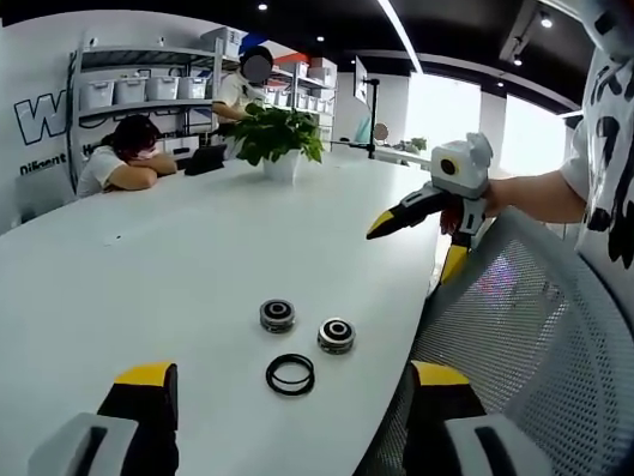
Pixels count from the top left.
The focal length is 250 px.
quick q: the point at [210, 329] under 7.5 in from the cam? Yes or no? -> no
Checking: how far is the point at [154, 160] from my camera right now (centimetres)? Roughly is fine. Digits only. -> 93
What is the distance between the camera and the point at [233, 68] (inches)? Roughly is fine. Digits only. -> 97
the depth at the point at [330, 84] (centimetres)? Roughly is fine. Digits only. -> 403
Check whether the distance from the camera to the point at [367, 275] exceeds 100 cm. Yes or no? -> no
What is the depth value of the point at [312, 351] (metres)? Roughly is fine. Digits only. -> 0.26
